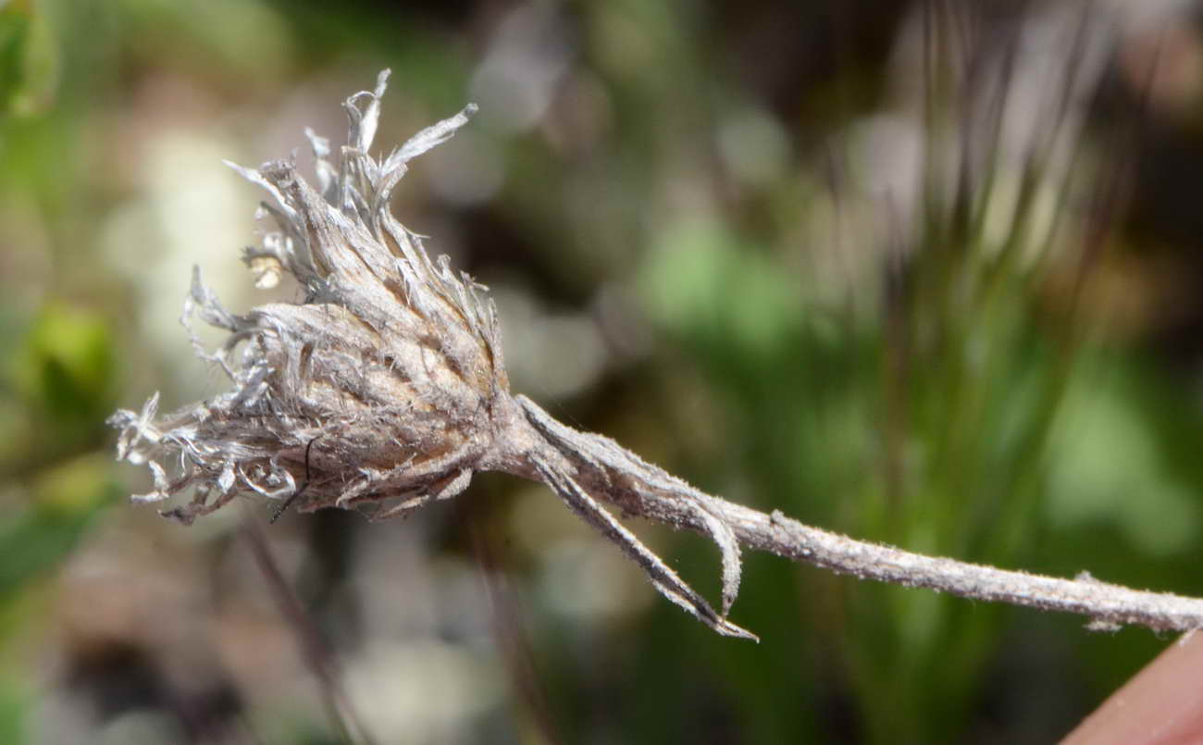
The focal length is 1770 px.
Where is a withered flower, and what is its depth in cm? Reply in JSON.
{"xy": [369, 368], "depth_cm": 5.8}
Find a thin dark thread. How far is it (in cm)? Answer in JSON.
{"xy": [302, 487], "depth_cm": 5.9}
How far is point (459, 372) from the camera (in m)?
0.058
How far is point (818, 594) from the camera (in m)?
0.088
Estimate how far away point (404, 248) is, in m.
0.060
